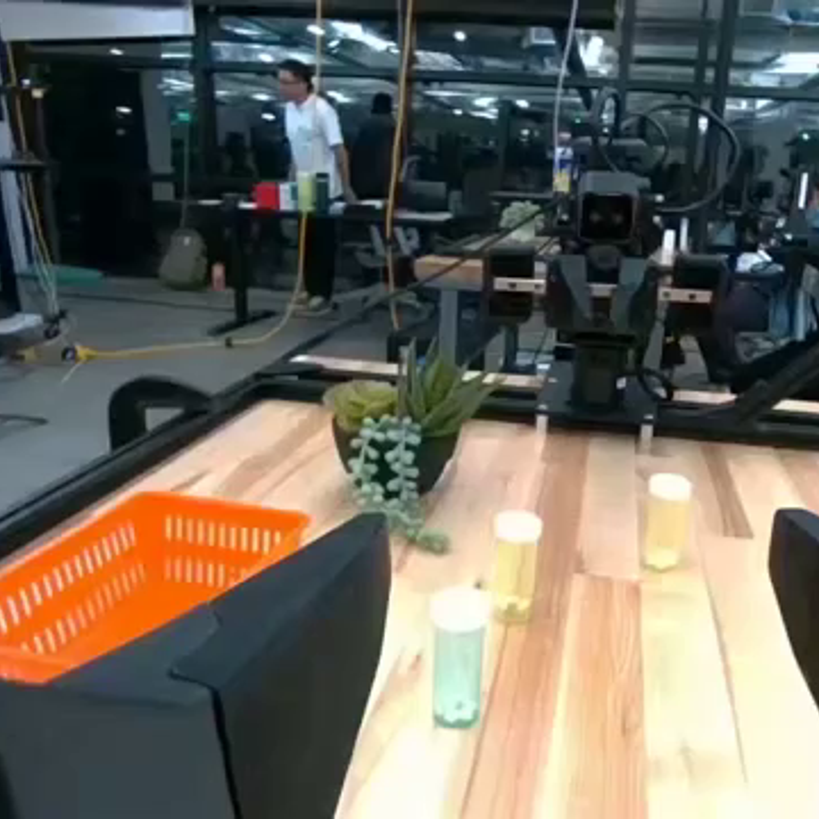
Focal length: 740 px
**If the camera swivels sideways, in which direction, right or left, does the white cap at pixel (669, 487) get centred before it is lost?
(a) right (b) left**
a

**Would the white cap at pixel (669, 487) be right of centre in a horizontally flipped copy of this image?
(a) yes (b) no**
b

**If the photo were rotated 180 degrees, which side would the orange basket at pixel (169, 549) end up on, right or left?
(a) left (b) right**
b

**Should someone behind the camera, looking the same way, grab the orange basket at pixel (169, 549) with their left or right hand if they want to reach across their body?
(a) right (b) left**
a

